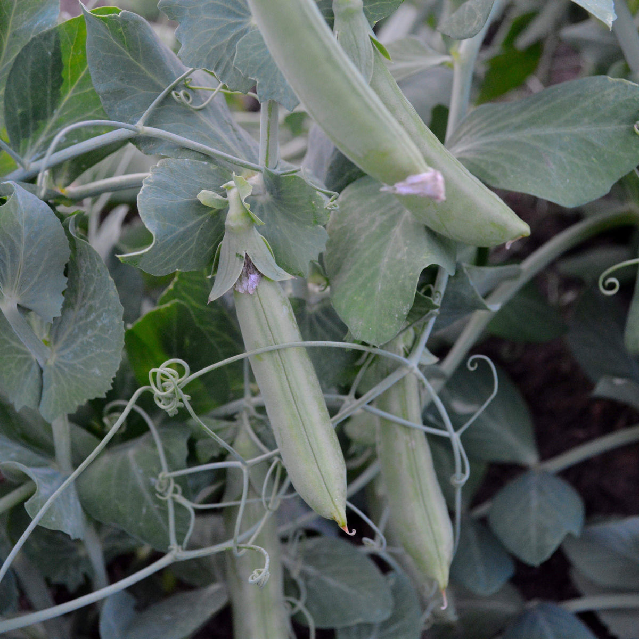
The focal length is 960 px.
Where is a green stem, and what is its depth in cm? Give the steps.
Pixel: (269, 134)
Opposite edges: (268, 168), (269, 99)
Apparent size = √((269 − 268)² + (168 − 99)²) = 69 px
Real size ≈ 1.8 cm
Depth = focal length × real size ÷ apparent size = 960 × 1.8 ÷ 69 = 25.0 cm
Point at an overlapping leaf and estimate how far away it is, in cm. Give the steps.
Pixel: (146, 79)
Opposite edges: (84, 17), (255, 160)
Apparent size = √((255 − 84)² + (160 − 17)²) = 223 px
Real size ≈ 6.1 cm
Depth = focal length × real size ÷ apparent size = 960 × 6.1 ÷ 223 = 26.3 cm
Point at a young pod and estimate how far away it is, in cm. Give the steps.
Pixel: (293, 400)
Opposite edges: (255, 287), (345, 528)
Apparent size = √((345 − 255)² + (528 − 287)²) = 257 px
Real size ≈ 6.5 cm
Depth = focal length × real size ÷ apparent size = 960 × 6.5 ÷ 257 = 24.3 cm
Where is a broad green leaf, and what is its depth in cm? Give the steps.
Pixel: (83, 336)
Opposite edges: (70, 411), (95, 250)
Apparent size = √((95 − 70)² + (411 − 250)²) = 163 px
Real size ≈ 4.5 cm
Depth = focal length × real size ÷ apparent size = 960 × 4.5 ÷ 163 = 26.5 cm
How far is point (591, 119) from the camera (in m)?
0.266
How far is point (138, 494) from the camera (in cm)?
28.4
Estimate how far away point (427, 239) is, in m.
0.257
